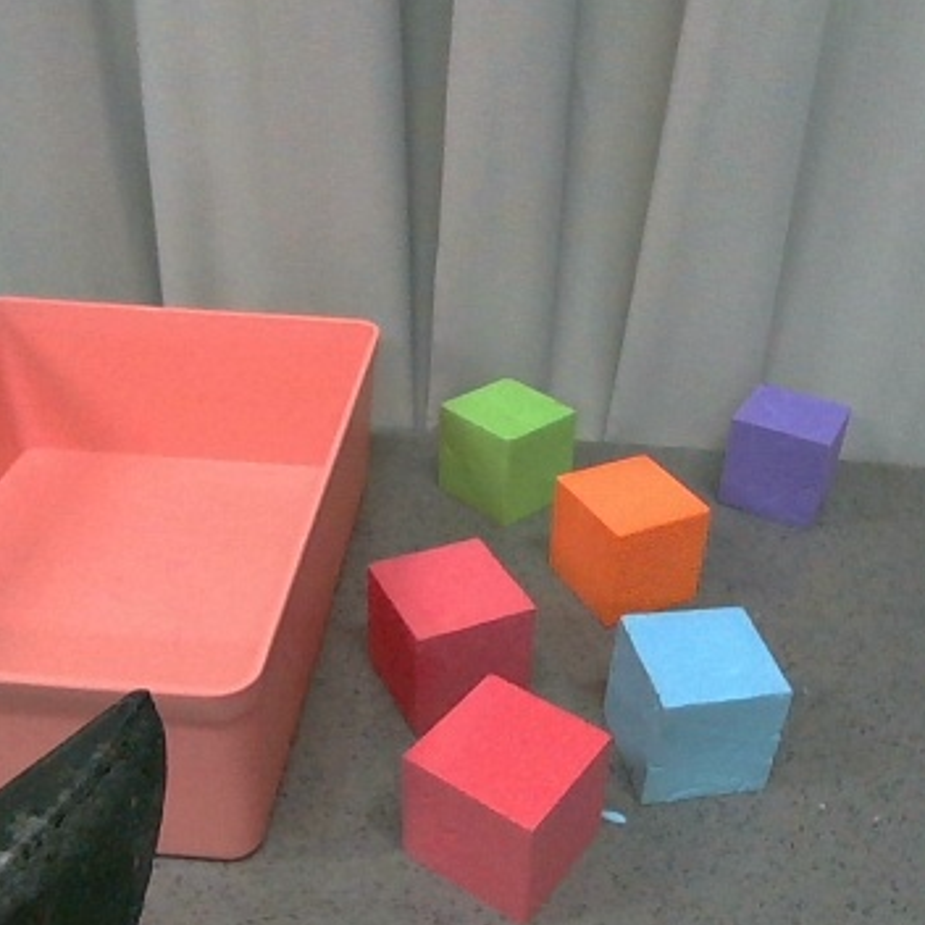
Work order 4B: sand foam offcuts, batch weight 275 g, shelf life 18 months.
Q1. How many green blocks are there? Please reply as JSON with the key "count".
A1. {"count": 1}

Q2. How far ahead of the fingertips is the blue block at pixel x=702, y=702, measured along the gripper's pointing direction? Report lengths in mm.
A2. ~261 mm

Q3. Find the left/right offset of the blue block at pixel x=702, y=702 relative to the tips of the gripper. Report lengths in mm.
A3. right: 76 mm

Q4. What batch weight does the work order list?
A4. The work order lists a batch weight of 275 g.

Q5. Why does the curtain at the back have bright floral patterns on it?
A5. The curtain at the back is actually plain grey, with no floral pattern.

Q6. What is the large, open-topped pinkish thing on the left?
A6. It is an empty bin with rounded corners.

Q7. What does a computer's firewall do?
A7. Filters network traffic

